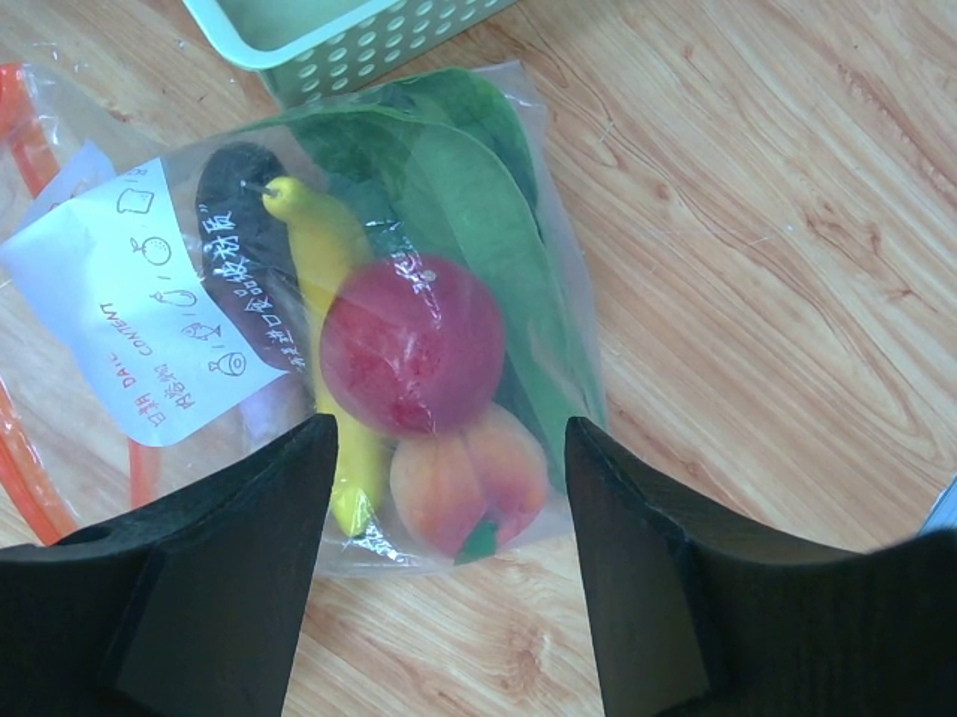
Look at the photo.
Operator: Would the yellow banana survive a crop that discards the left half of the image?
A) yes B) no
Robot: B)
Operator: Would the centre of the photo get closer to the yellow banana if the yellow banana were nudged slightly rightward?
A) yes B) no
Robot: A)
